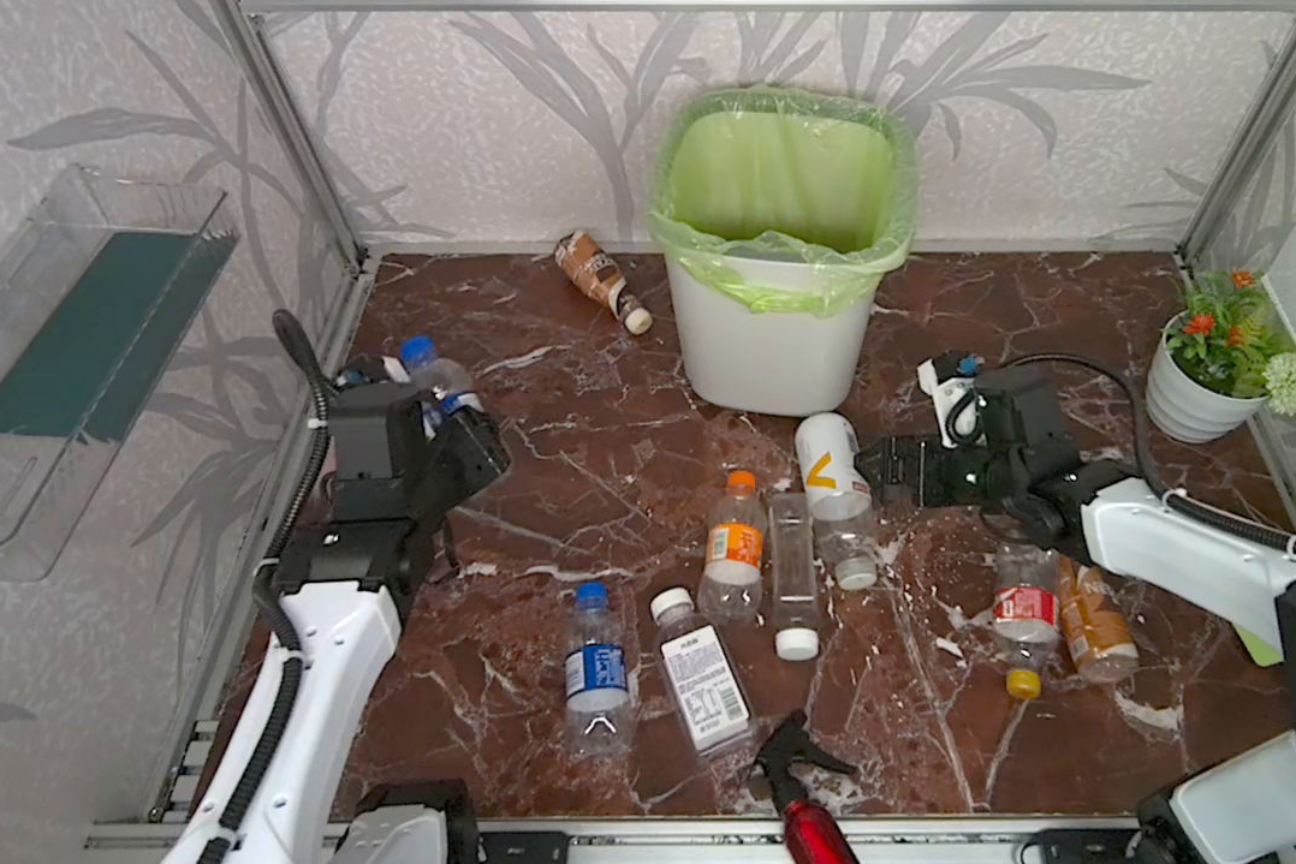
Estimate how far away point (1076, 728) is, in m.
0.842
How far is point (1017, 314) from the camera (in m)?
1.173
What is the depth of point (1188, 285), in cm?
122.6
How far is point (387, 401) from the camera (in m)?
0.621
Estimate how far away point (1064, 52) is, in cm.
106.5
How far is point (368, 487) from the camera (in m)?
0.613
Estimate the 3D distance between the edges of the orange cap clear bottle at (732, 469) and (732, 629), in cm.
17.3
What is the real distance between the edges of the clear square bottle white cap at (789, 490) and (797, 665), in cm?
17.6
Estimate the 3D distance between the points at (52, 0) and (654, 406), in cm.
69.1
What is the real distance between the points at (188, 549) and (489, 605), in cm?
32.1
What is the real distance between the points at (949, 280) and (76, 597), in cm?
102.1
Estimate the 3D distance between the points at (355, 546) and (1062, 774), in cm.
65.4
